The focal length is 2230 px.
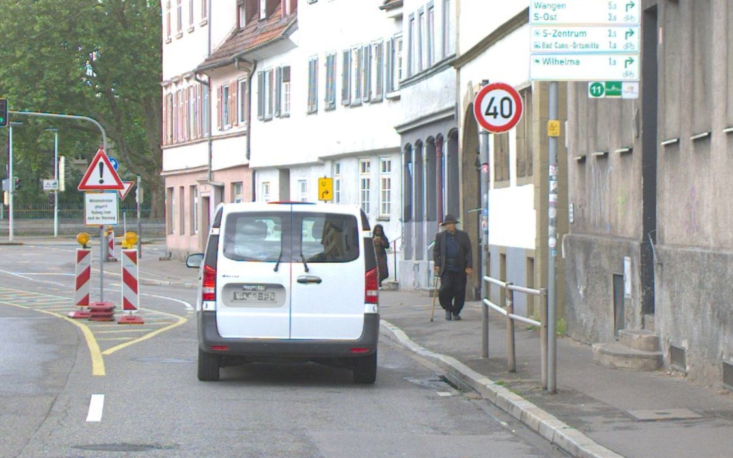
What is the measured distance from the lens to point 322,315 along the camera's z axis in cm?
2198

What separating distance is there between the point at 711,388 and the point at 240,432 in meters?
5.25

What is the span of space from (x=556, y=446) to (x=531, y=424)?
1.88 meters

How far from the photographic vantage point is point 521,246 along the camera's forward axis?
120ft

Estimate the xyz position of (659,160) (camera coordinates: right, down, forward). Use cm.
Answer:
(314, -73, 2405)

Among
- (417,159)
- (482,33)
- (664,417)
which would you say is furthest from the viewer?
(417,159)

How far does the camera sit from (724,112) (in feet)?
68.8

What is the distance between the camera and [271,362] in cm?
2202

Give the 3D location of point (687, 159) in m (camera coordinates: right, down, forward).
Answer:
(3.19, -0.69, 22.32)

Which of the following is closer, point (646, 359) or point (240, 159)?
point (646, 359)

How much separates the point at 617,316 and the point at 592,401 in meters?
6.84

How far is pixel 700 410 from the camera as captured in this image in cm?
1868

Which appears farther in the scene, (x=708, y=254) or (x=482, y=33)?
(x=482, y=33)

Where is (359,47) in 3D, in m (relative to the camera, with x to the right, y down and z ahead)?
(-0.18, -5.04, 62.52)

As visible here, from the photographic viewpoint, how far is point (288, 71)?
70.8 m

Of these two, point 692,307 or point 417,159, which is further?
point 417,159

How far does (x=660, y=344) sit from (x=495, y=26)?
1783cm

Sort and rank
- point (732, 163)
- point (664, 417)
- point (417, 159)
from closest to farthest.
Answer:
1. point (664, 417)
2. point (732, 163)
3. point (417, 159)

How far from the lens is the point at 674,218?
908 inches

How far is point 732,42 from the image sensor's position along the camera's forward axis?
65.5ft

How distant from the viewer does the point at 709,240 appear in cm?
2122

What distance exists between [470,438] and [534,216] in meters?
17.0

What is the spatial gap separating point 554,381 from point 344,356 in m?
2.42
